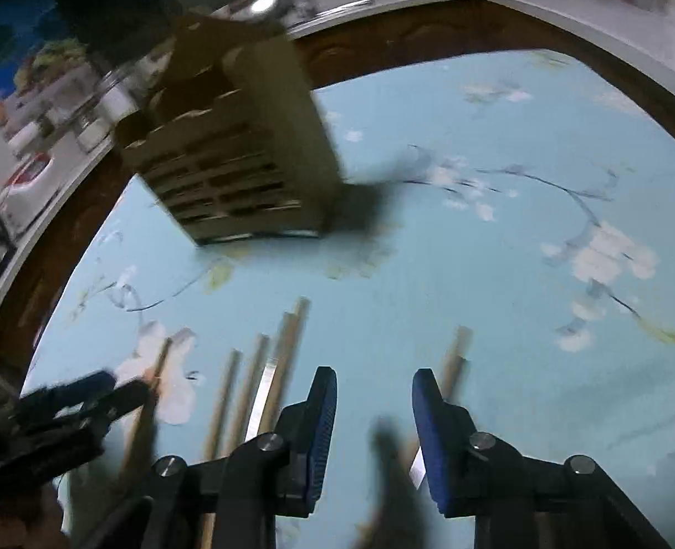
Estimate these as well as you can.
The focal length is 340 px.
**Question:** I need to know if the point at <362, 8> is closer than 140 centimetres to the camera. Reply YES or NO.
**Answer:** YES.

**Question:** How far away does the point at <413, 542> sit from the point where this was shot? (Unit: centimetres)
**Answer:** Approx. 10.3 centimetres.

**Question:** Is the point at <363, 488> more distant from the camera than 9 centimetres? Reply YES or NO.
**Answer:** YES.

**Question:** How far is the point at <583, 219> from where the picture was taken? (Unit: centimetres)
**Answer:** Approx. 16.6 centimetres.

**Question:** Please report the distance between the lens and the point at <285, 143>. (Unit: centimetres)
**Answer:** Approx. 20.1 centimetres.

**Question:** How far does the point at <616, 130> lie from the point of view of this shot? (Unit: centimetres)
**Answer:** Approx. 20.4 centimetres.

